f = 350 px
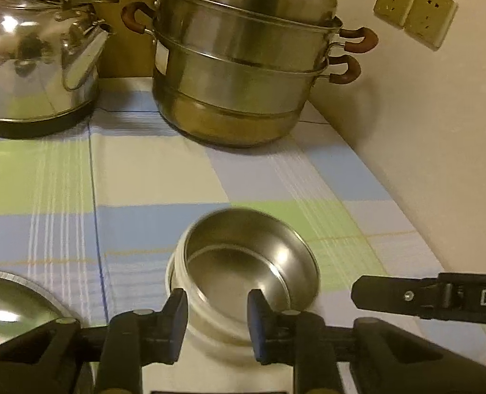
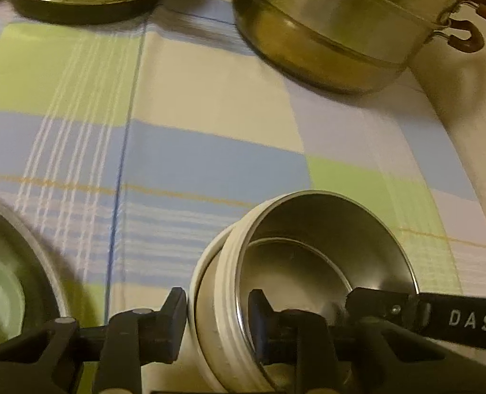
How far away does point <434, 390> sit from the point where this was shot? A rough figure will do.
roughly 6 cm
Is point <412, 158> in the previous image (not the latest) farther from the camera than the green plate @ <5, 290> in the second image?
yes
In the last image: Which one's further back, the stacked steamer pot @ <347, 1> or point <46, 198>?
the stacked steamer pot @ <347, 1>
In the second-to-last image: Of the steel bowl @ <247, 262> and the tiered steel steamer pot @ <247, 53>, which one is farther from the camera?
the tiered steel steamer pot
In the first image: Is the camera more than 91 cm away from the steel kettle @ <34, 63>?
no
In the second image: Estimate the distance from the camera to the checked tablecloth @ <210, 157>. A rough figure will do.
roughly 30 cm
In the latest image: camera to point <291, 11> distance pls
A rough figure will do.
roughly 34 cm
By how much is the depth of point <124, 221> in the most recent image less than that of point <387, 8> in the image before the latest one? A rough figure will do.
29 cm
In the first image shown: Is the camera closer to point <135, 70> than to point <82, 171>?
no
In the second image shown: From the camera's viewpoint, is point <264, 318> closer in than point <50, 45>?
yes
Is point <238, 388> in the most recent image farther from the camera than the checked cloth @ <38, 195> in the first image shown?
no
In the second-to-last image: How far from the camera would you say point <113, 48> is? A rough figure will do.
roughly 59 cm
